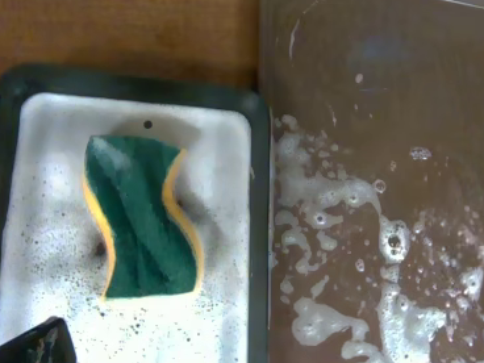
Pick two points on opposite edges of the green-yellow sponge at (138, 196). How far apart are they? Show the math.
True span ≈ 11.1 cm
Endpoints: (128, 137), (156, 294)
Apparent span = √((156 − 128)² + (294 − 137)²) = 159 px
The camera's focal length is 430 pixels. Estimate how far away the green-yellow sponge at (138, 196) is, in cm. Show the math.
Depth = focal length × true span ÷ apparent span = 430 × 11.1 ÷ 159 = 30.0 cm
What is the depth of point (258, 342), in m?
0.325
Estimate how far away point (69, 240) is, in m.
0.305
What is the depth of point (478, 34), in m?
0.457
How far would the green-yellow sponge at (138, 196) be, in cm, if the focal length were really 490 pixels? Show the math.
Depth = focal length × true span ÷ apparent span = 490 × 11.1 ÷ 159 = 34.2 cm
